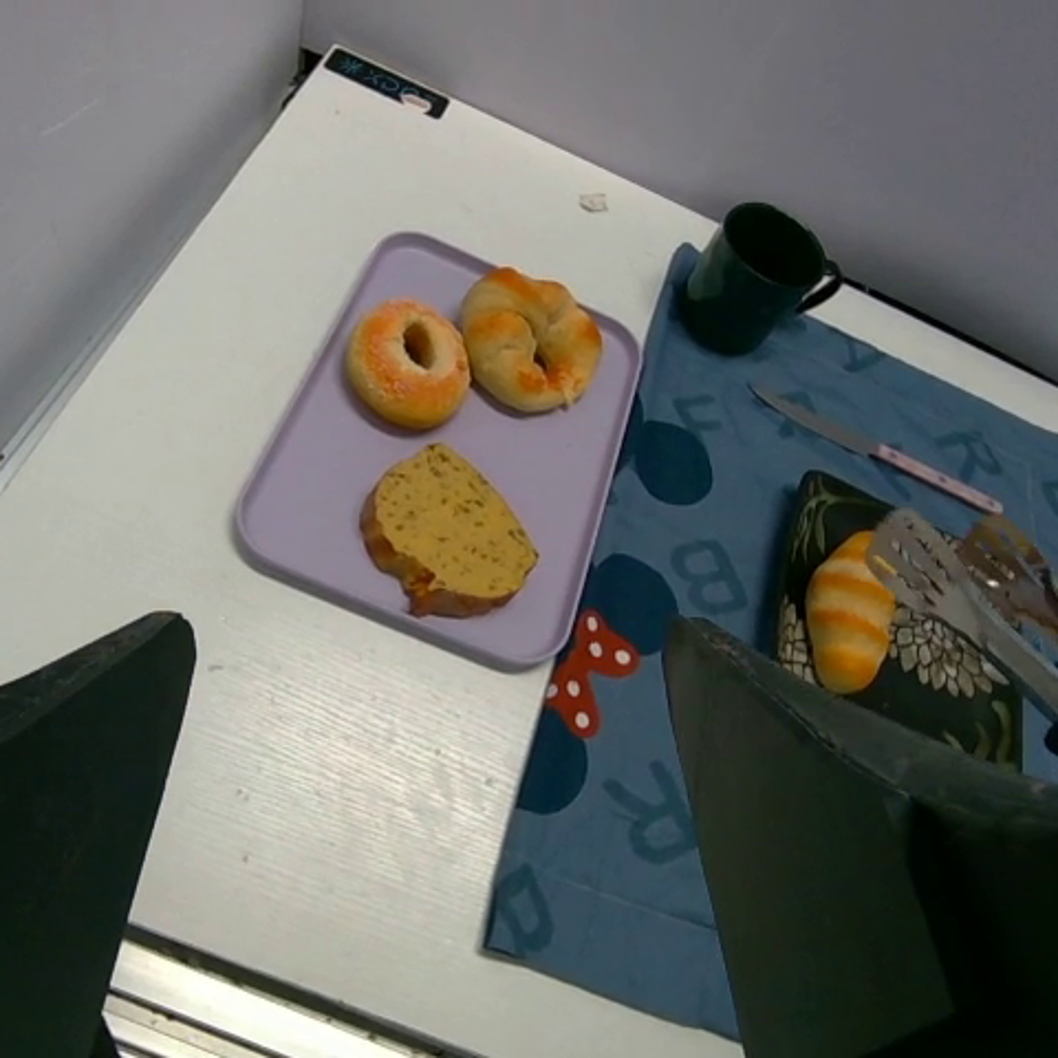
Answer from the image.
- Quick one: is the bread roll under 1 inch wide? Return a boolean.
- False
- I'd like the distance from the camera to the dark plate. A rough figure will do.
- The camera is 24 inches from the dark plate.
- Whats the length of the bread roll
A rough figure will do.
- Somewhere around 4 inches.
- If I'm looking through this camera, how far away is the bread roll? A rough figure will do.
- Maybe 23 inches.
